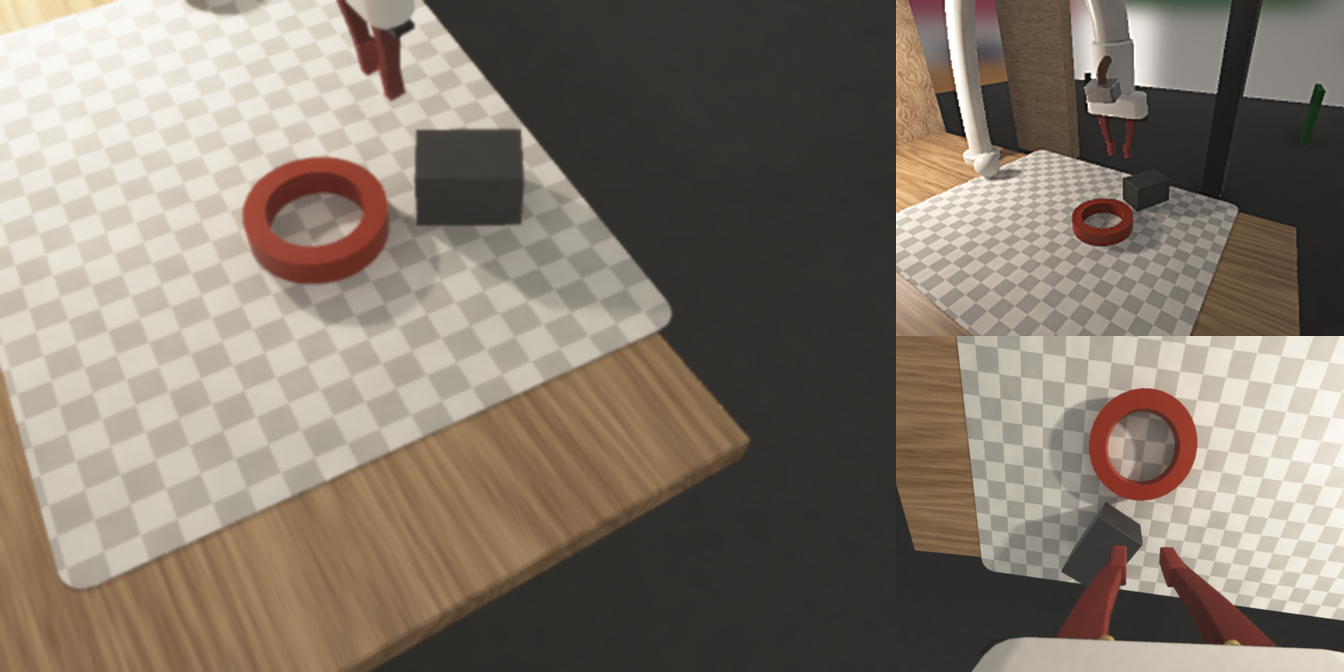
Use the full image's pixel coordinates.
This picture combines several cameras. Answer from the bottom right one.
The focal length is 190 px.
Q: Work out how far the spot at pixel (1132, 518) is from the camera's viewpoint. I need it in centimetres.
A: Roughly 24.8 centimetres.
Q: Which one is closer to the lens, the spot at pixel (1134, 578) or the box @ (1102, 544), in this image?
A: Looks like the box @ (1102, 544).
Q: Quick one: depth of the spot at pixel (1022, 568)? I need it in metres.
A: 0.281 metres from the camera.
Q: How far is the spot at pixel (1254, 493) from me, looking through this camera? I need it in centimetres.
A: 23.1 centimetres, roughly.
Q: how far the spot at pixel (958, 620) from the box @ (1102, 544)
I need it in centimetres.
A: About 149.7 centimetres apart.
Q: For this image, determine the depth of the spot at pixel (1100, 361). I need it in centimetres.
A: Looks like 19.7 centimetres.
